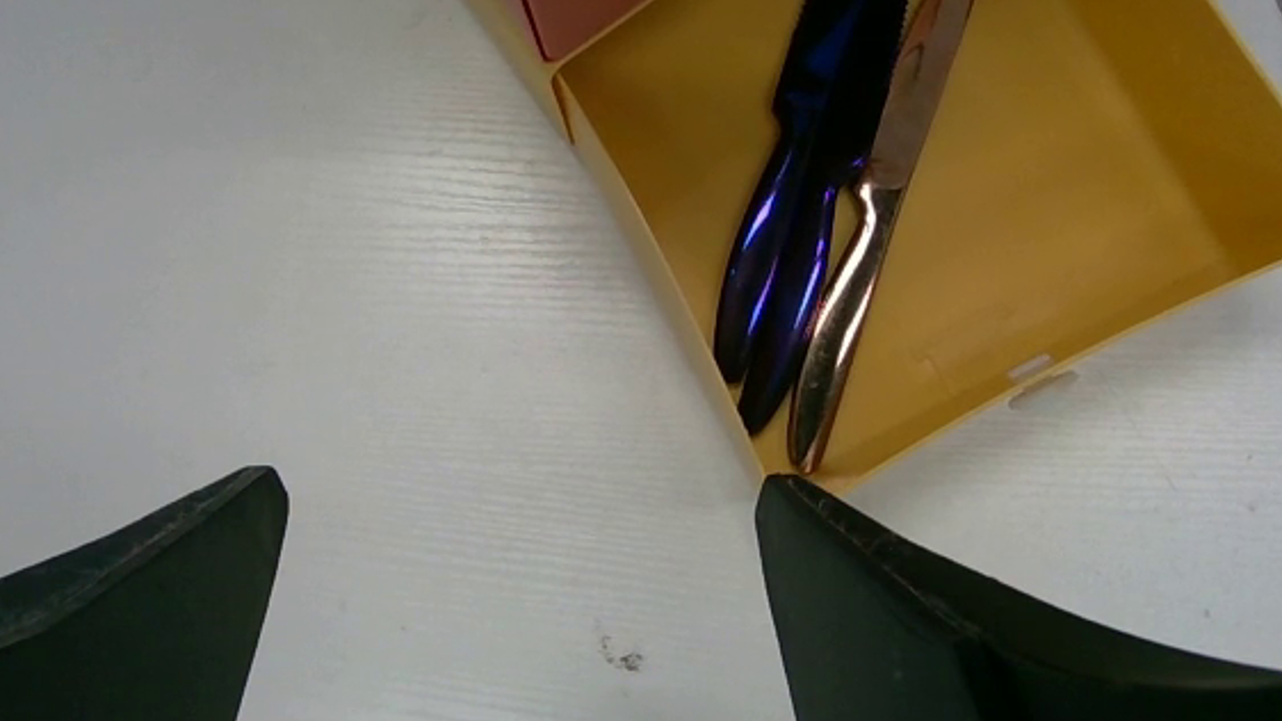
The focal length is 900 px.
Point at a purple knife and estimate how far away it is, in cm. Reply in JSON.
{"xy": [813, 169], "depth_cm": 31.9}
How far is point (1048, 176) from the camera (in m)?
0.316
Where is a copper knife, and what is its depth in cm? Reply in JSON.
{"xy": [886, 215], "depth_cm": 31.7}
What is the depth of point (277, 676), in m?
0.337
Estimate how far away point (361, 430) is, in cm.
34.1
